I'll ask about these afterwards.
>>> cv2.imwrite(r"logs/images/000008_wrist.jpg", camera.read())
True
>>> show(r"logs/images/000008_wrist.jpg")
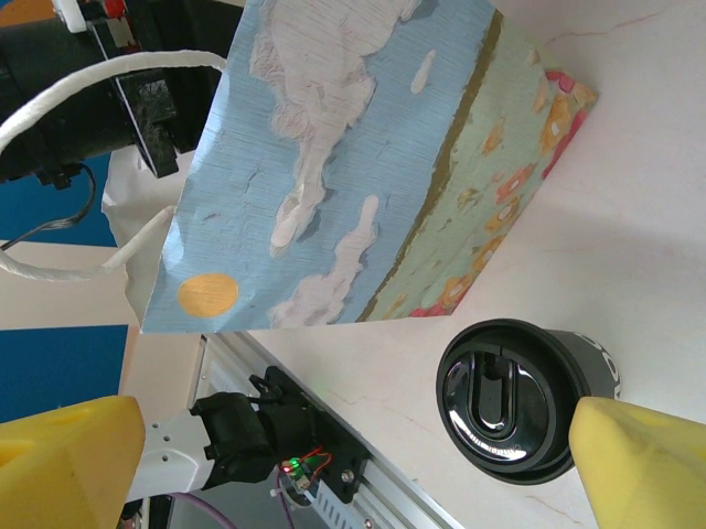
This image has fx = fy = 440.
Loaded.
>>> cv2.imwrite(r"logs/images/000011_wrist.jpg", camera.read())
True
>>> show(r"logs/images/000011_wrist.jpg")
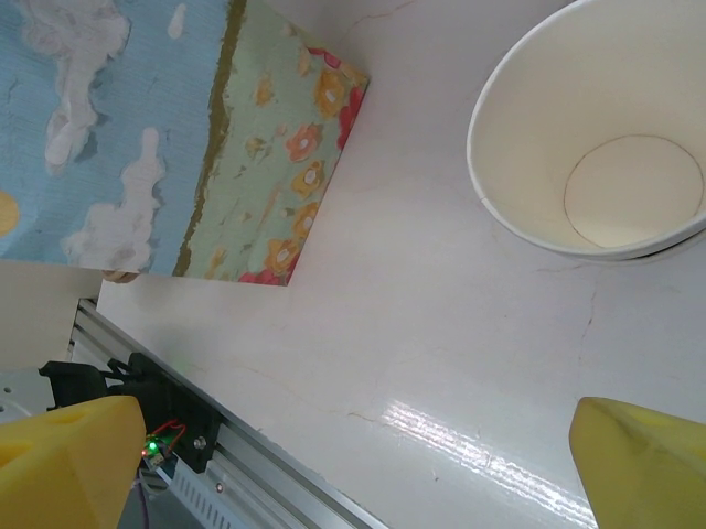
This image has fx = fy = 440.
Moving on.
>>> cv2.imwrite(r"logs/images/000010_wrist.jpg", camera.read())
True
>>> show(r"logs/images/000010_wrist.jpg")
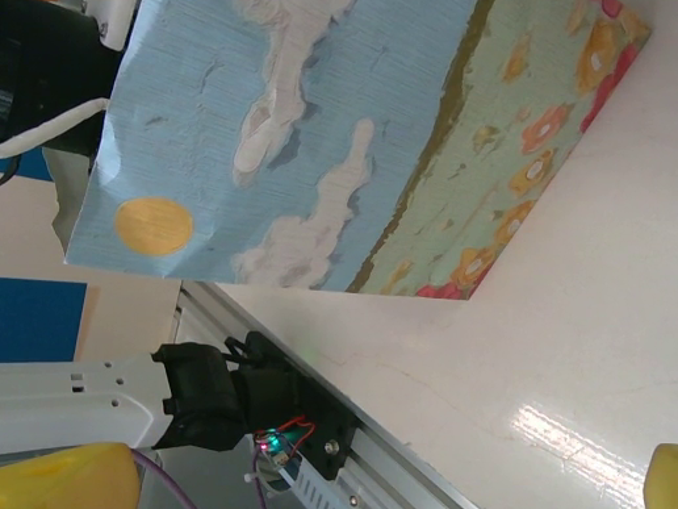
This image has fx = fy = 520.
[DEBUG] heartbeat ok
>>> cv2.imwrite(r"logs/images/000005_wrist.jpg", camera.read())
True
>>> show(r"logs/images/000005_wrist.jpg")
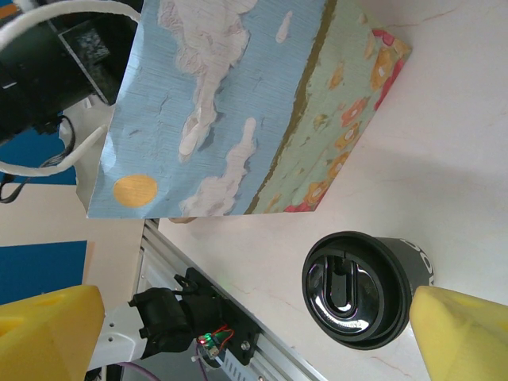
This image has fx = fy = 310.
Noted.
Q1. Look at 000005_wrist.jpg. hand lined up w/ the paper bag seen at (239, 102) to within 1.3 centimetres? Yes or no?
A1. No.

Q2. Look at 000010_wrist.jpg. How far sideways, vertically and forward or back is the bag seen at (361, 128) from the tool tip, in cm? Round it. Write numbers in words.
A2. Left by one centimetre, up by three centimetres and forward by sixteen centimetres.

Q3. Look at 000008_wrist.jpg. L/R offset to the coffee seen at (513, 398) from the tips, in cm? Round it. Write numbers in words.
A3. Right by eight centimetres.

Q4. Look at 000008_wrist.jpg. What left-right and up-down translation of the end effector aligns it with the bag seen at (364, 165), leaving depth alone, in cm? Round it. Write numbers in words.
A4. Right by zero centimetres and up by two centimetres.

